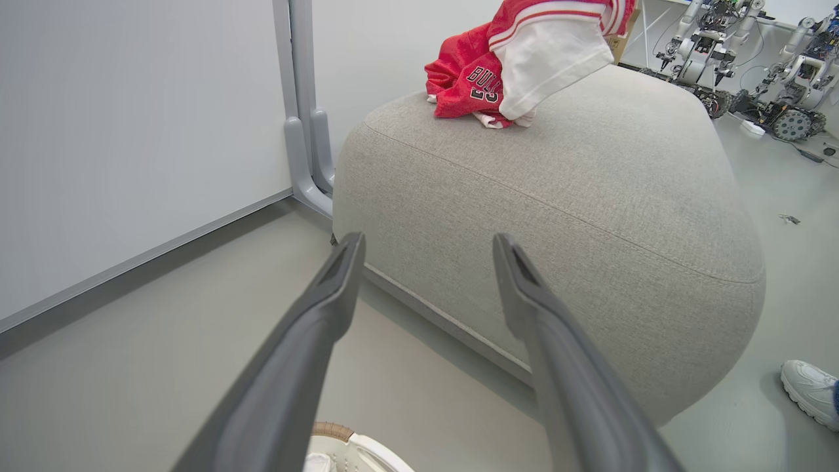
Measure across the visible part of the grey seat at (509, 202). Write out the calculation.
Real span ≈ 51.8 cm
Edges: (341, 148), (766, 287)
Span in pixels = sqrt((766 - 341)^2 + (287 - 148)^2) = 447 px
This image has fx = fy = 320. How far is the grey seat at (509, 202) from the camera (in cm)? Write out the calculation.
Distance = focal length * real span / span in pixels = 320 * 51.8 / 447 = 37.1 cm
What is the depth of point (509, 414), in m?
0.481
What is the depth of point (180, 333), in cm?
49.8
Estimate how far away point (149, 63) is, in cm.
41.6
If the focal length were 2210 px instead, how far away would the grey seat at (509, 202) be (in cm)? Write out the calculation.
Distance = focal length * real span / span in pixels = 2210 * 51.8 / 447 = 256.1 cm
